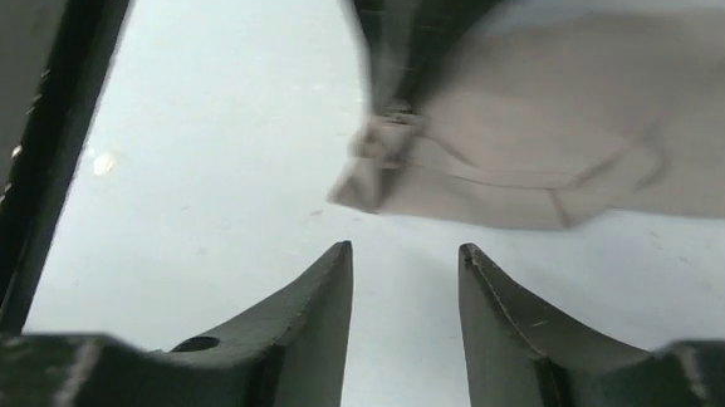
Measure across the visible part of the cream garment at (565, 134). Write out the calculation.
Actual span ≈ 9.1 cm
Endpoints: (558, 24), (572, 225)
Span in the image = √((572 - 558)² + (225 - 24)²) = 201 px
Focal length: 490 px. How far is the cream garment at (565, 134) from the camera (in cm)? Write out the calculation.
Distance from the camera = focal length · actual span / span in the image = 490 · 9.1 / 201 = 22.2 cm
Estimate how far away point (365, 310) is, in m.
0.236
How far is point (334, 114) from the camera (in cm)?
23.9
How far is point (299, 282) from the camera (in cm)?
11.0
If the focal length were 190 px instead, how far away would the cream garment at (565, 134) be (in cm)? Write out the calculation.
Distance from the camera = focal length · actual span / span in the image = 190 · 9.1 / 201 = 8.6 cm
